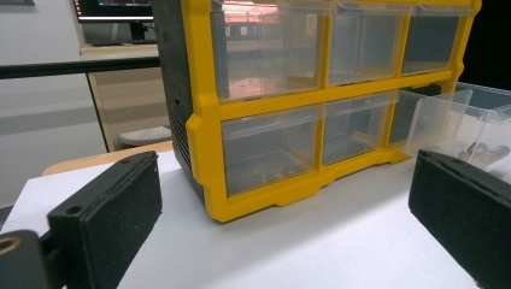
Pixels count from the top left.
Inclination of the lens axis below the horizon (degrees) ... 24°
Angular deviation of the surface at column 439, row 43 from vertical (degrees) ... 1°
